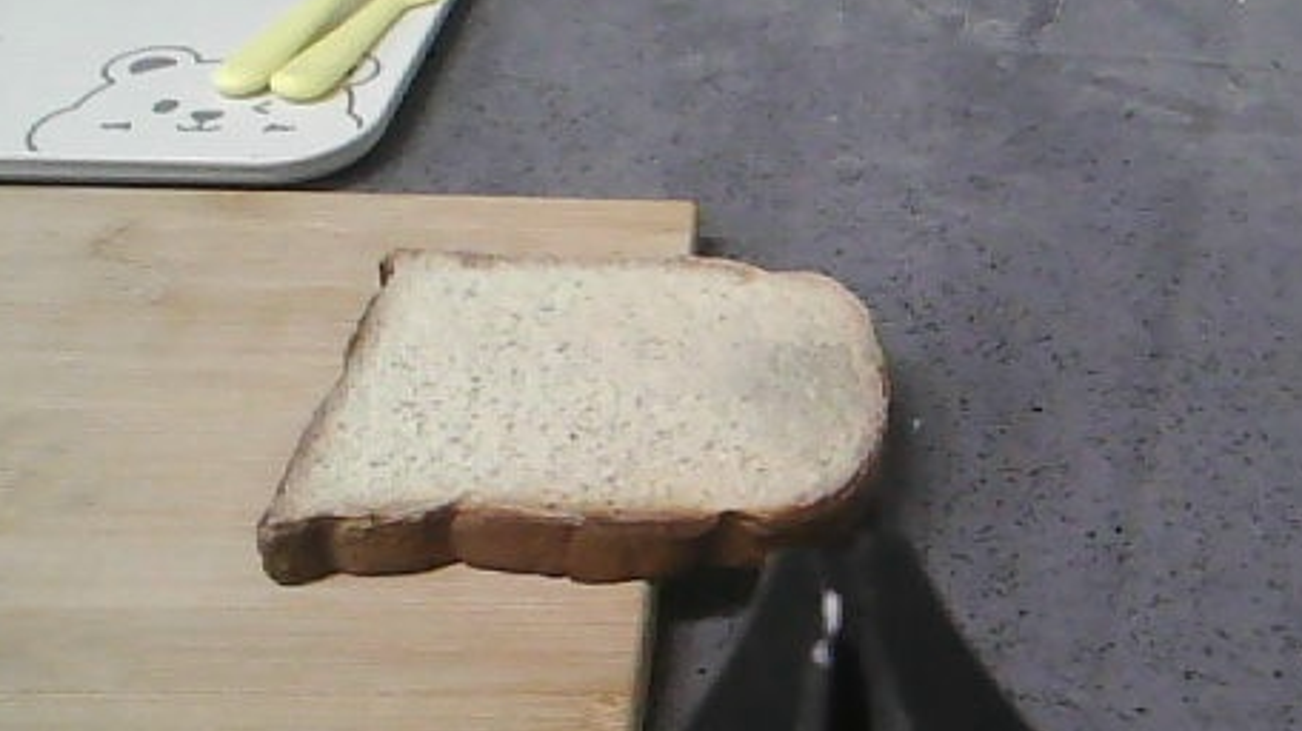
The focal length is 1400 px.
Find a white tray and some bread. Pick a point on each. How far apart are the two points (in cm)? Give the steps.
White tray: at (84, 4), depth ≈ 59.5 cm
Bread: at (572, 418), depth ≈ 33.6 cm
Gap in the image plane ≈ 29.0 cm
Depth gap = 59.5 - 33.6 = 25.9 cm
Total distance = sqrt(gap in the image plane^2 + depth gap^2) = sqrt(29.0^2 + 25.9^2) = 38.9 cm
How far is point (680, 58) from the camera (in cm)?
58.1
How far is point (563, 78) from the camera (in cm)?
56.0
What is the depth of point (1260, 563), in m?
0.35
